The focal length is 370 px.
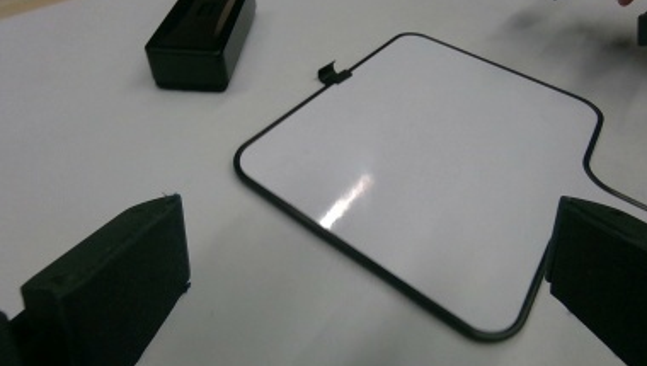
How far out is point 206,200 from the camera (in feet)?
0.62

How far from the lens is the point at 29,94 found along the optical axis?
23.9cm

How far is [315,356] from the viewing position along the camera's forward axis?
14.4 cm

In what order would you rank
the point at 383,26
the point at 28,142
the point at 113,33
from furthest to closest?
the point at 383,26 → the point at 113,33 → the point at 28,142

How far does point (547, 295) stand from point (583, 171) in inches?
3.64

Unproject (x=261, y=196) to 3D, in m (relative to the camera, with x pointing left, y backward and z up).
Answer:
(0.032, -0.193, -0.007)

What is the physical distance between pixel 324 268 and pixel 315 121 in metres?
0.10

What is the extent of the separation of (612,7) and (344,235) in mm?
422

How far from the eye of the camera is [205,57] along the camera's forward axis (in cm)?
23.3

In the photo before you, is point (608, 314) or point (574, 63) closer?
point (608, 314)

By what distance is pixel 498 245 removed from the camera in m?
0.18

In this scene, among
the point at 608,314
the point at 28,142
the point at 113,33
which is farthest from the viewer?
the point at 113,33

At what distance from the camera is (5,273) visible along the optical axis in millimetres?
160

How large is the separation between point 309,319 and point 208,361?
0.135 feet

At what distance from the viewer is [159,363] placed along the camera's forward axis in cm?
13.9

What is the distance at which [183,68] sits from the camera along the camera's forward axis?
0.783ft

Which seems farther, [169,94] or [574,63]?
[574,63]

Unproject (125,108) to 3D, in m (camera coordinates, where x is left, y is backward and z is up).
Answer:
(0.125, -0.236, 0.047)

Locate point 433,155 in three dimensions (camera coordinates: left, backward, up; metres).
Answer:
(-0.064, -0.215, 0.016)

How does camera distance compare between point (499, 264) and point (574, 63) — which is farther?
point (574, 63)

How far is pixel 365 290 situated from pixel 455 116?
139 mm

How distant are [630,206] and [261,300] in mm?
203

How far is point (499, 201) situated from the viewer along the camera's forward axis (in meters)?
0.19
